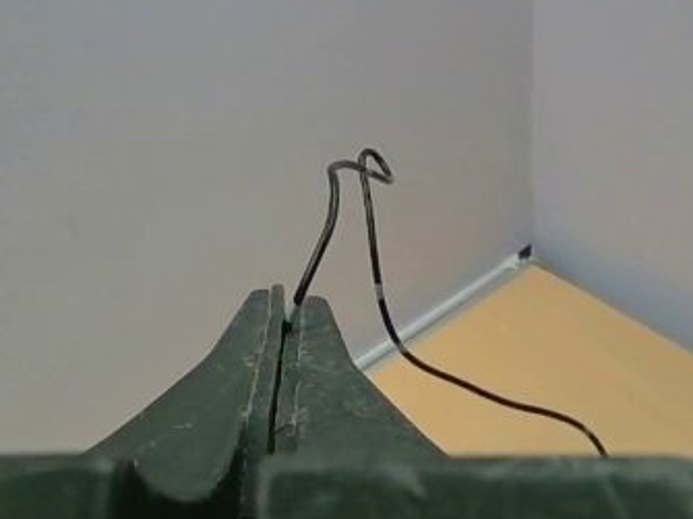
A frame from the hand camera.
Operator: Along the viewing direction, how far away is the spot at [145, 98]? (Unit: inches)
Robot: 24.8 inches
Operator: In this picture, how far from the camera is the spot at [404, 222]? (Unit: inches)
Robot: 35.2 inches
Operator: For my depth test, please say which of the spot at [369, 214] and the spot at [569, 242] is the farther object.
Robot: the spot at [569, 242]
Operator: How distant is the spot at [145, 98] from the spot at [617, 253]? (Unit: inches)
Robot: 23.2 inches
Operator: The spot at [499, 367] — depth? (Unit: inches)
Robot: 35.8 inches
